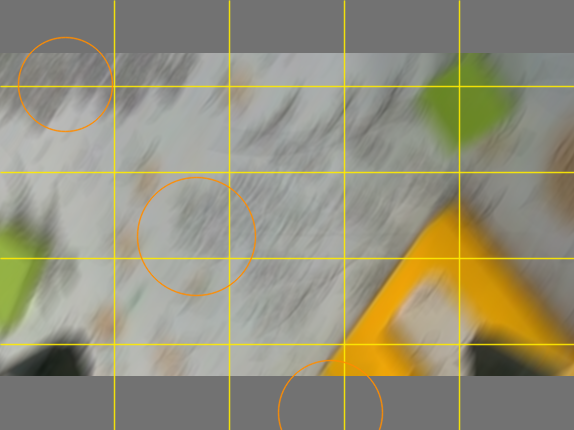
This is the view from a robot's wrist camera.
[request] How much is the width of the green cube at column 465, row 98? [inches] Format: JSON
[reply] {"estimate_in": 1.1}
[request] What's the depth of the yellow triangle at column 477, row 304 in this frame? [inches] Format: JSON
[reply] {"estimate_in": 11.3}
